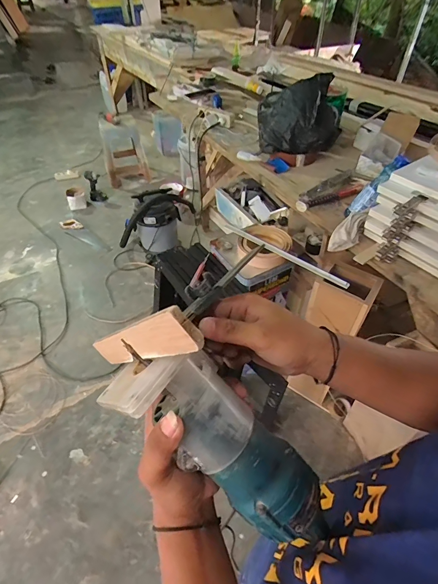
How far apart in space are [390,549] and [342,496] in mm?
123

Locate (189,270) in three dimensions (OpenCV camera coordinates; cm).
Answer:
(-10.5, -7.7, 117.6)

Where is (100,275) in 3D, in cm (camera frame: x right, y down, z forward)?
(-76.4, -10.5, 214.7)

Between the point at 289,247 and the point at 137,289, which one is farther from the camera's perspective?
the point at 137,289

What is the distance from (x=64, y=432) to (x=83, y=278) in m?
1.015

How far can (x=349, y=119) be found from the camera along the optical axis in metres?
1.485

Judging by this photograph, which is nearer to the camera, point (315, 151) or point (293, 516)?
point (293, 516)

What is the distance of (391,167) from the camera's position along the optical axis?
3.087 ft

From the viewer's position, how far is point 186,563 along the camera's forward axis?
10.80 inches

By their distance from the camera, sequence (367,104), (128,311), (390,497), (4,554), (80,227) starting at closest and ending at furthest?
1. (390,497)
2. (4,554)
3. (367,104)
4. (128,311)
5. (80,227)

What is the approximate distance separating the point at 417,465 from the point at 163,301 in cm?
109.4

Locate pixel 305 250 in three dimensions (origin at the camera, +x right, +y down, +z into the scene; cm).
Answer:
(31.3, -14.9, 120.5)

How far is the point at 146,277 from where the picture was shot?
2.161 m

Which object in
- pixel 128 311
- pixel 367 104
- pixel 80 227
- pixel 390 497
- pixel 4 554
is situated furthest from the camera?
pixel 80 227

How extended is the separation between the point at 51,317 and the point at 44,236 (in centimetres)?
82.5

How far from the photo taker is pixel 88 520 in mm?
1204

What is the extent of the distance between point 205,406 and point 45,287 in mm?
2076

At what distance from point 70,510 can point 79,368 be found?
614 mm

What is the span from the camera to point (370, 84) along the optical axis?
5.803ft

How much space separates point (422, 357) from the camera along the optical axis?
1.236 ft

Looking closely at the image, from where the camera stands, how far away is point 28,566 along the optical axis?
1.111 metres

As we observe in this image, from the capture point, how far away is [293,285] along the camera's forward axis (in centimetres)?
140.8

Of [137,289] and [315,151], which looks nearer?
[315,151]
